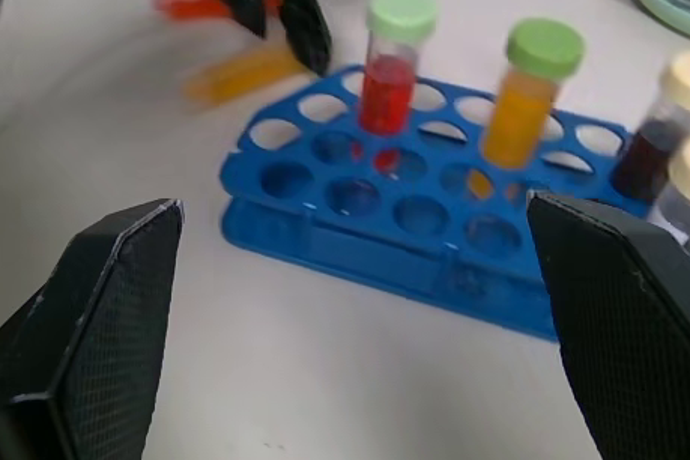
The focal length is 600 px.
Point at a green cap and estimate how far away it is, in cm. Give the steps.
Position in the image: (544, 47)
Endpoints: (508, 39), (581, 57)
Apparent size = sqrt((581 - 508)^2 + (57 - 39)^2) = 75 px
Physical size: about 3.2 cm
Depth = focal length * physical size / apparent size = 600 * 3.2 / 75 = 25.6 cm
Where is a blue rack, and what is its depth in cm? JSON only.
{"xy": [348, 203], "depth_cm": 30.3}
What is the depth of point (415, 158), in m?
0.317
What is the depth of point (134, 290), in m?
0.077
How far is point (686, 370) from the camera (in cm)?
6.2
